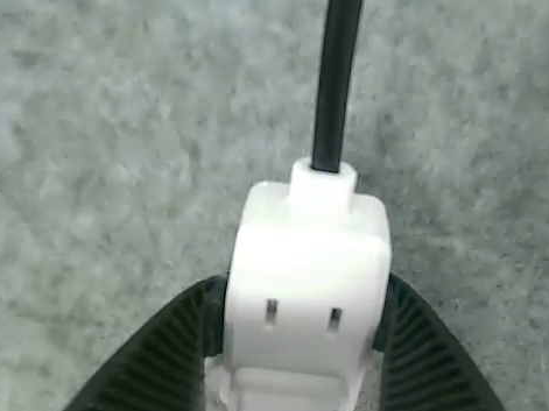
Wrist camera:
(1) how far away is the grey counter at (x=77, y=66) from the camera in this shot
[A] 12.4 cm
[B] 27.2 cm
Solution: [A]
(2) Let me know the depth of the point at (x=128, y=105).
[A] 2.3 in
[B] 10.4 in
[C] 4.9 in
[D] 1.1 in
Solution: [C]
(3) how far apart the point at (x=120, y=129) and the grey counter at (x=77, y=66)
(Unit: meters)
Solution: 0.017 m
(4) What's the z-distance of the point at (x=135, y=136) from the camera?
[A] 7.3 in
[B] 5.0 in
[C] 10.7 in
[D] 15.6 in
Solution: [B]
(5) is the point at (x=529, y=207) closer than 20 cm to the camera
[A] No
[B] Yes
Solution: [B]
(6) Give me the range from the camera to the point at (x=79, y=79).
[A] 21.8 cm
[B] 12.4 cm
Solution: [B]
